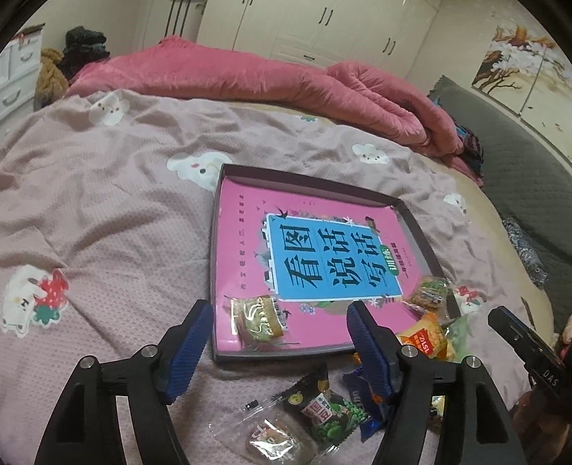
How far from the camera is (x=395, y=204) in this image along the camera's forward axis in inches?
14.85

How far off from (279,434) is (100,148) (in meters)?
0.399

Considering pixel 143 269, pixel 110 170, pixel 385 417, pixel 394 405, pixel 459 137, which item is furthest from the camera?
pixel 459 137

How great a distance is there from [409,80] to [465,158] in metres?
1.765

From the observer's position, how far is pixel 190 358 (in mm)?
79

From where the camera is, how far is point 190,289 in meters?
0.191

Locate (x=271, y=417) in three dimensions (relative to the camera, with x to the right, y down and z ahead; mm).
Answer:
(-11, 137, 136)

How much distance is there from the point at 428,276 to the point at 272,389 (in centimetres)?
24.2

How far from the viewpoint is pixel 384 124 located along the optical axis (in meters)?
0.718

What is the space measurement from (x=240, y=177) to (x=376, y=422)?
316mm

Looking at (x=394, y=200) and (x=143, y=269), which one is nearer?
(x=143, y=269)

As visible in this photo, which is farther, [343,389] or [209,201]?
[209,201]

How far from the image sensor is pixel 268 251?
0.250 m

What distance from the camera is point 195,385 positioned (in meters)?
0.132

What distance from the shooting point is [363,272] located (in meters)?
0.270

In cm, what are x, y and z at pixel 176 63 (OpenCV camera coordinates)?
(-31.8, -50.4, 50.3)

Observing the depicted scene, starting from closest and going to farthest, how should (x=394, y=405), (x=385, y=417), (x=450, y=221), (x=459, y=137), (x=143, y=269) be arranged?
1. (x=394, y=405)
2. (x=385, y=417)
3. (x=143, y=269)
4. (x=450, y=221)
5. (x=459, y=137)

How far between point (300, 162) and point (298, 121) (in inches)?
6.39

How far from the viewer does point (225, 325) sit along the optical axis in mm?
179

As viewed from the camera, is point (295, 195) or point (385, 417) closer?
point (385, 417)

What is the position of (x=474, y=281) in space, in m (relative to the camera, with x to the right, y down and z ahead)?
(0.368, 0.090, 0.340)

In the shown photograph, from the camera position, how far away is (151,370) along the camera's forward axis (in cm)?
6.0

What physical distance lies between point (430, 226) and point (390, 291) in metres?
0.187
